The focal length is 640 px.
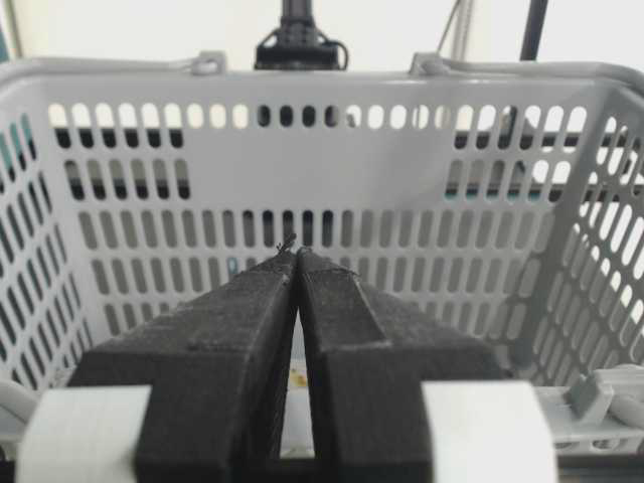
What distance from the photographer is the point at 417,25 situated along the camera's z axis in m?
1.015

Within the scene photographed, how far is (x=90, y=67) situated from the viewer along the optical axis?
0.387 metres

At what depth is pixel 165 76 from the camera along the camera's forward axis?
392 mm

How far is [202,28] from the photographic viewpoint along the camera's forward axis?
102.7cm

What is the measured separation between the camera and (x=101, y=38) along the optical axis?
3.421ft

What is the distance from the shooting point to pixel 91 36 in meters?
1.041

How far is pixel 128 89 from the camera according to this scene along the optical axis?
0.396 metres

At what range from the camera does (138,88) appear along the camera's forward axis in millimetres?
396
